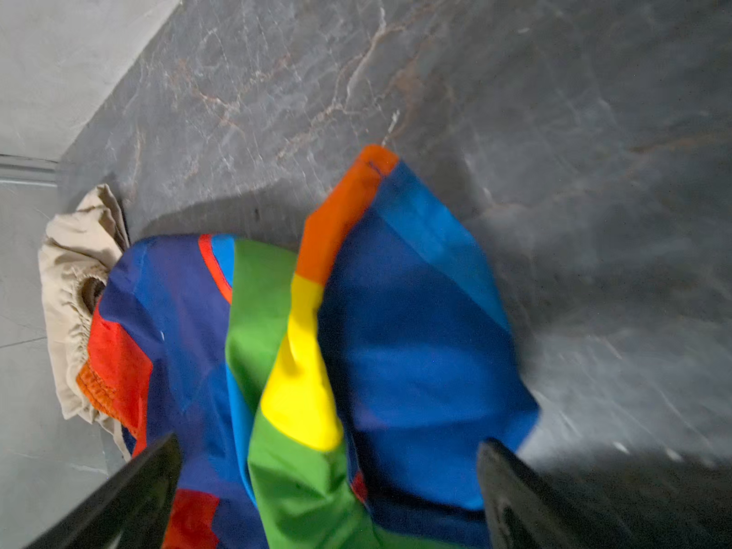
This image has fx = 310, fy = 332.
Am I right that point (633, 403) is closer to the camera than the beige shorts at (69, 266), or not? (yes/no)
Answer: Yes
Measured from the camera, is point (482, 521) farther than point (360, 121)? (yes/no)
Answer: No
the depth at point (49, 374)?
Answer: 19.7 inches
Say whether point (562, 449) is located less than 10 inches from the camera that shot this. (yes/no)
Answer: Yes
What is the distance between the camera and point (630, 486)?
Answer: 5.0 inches
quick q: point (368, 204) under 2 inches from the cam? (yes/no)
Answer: No
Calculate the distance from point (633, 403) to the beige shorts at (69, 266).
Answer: 20.8 inches
